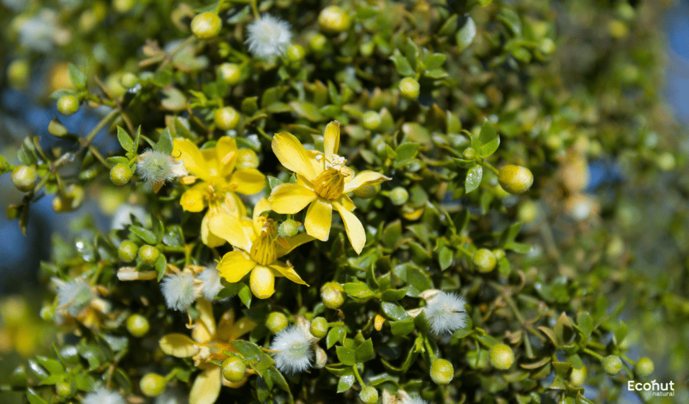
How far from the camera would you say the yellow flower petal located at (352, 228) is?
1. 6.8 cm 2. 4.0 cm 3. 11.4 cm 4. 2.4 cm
3

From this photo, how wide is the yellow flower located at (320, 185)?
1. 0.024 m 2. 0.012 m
1

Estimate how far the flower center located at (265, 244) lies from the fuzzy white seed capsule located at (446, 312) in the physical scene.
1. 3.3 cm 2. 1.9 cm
1

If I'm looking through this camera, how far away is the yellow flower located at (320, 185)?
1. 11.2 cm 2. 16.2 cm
1

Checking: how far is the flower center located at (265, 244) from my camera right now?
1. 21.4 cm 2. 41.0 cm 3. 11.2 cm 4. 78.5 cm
3

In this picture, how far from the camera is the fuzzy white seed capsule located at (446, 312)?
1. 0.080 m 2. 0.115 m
2

